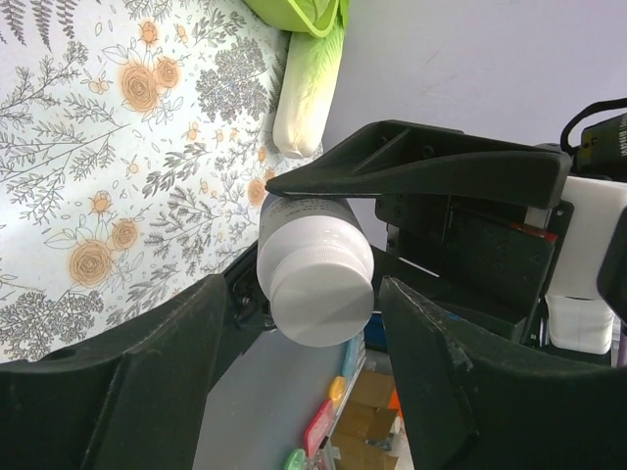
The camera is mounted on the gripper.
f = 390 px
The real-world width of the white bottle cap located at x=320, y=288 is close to 0.039m.
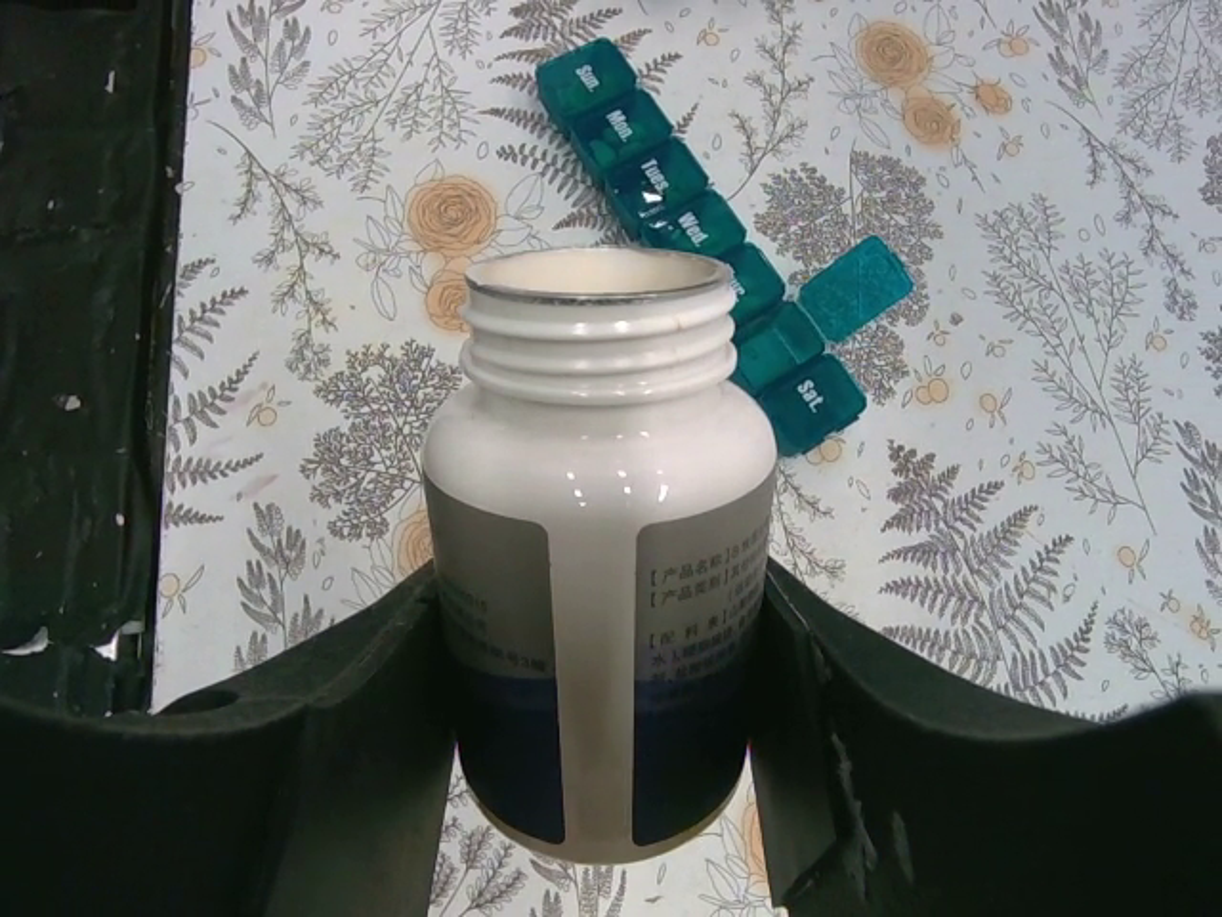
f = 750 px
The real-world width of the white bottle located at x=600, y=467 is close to 0.046m.
